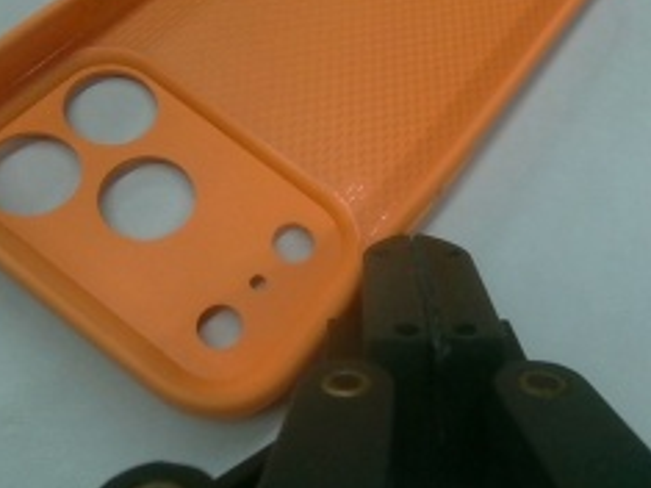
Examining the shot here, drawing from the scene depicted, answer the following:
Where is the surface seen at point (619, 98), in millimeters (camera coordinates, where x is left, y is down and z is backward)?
(-71, -35, -143)

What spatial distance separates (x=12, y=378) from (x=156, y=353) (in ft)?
0.113

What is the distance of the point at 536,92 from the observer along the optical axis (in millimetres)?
135

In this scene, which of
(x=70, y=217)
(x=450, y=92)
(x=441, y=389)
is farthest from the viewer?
(x=450, y=92)

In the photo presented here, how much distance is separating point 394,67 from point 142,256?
0.202ft

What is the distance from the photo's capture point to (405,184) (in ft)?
0.355

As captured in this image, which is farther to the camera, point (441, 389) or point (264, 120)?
point (264, 120)

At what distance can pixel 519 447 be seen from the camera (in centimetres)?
6.1

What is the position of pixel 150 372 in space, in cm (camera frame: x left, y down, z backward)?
(2.5, 1.8, -8.6)

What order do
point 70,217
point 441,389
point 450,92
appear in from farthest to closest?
point 450,92, point 70,217, point 441,389

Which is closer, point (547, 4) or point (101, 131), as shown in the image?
point (101, 131)

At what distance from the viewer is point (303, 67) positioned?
0.379 ft

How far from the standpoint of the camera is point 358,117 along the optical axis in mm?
113

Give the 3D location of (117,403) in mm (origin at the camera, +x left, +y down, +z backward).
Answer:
(32, 25, -95)

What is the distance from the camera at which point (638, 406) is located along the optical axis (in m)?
0.118

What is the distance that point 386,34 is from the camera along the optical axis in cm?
12.4

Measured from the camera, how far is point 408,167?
11.0cm

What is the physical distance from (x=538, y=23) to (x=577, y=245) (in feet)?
0.168

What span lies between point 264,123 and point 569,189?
0.071 m

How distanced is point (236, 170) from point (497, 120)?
0.188 feet

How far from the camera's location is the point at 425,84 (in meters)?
0.120

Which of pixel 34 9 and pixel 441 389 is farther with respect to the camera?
pixel 34 9

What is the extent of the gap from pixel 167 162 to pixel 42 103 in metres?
0.022
